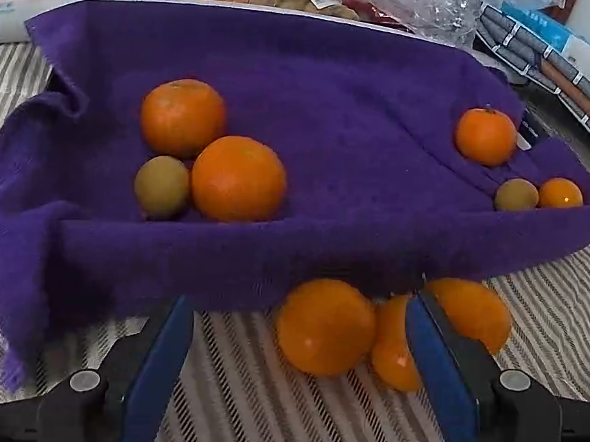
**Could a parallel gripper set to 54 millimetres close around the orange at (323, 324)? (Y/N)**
Y

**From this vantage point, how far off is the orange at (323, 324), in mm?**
130 millimetres

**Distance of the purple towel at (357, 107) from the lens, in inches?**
11.0 inches

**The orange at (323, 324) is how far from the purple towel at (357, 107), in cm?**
18.2 centimetres

